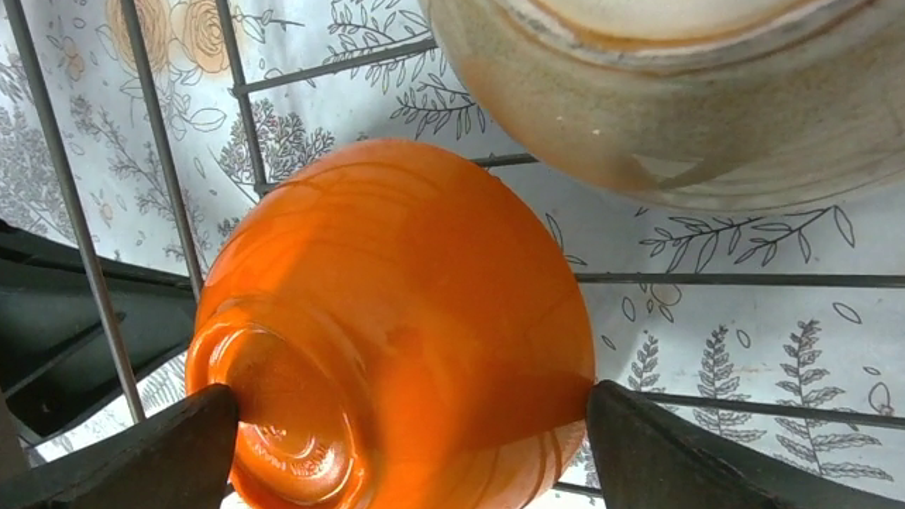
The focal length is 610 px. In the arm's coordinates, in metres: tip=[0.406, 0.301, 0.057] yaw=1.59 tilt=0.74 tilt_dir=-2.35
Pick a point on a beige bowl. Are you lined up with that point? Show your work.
Beige bowl: at (715, 72)
Spot straight below the gripper: (412, 393)
Error right in the picture ≈ 0.061 m
Error up in the picture ≈ 0.072 m
Picture right, in the arm's axes = (cos(yaw), sin(yaw)) = (cos(1.59), sin(1.59)) = (-0.019, 1.000)
Picture up, in the arm's axes = (-sin(yaw), cos(yaw)) = (-1.000, -0.019)
Move = error right · picture right + error up · picture up = 0.061 · (-0.019, 1.000) + 0.072 · (-1.000, -0.019) = (-0.073, 0.060) m
Goal = tip + move = (0.406, 0.301) + (-0.073, 0.060) = (0.333, 0.361) m
Distance to move = √((-0.073)² + 0.060²) = 0.094 m
Lined up (within 0.02 m)? 0.094 ≥ 0.02, so no
